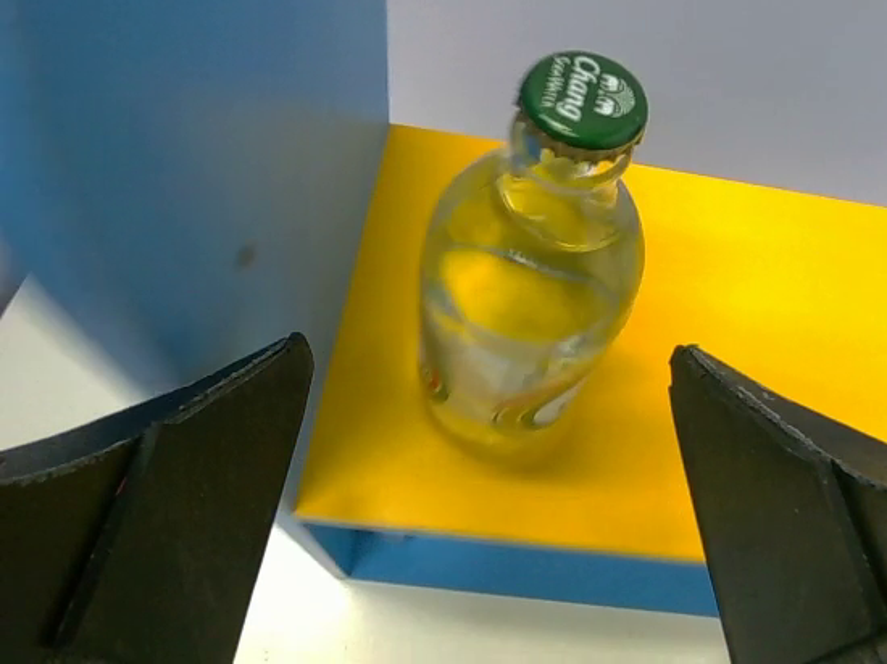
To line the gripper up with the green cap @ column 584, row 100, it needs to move 2.0 cm right.
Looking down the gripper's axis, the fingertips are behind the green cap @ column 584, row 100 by 2.9 cm.
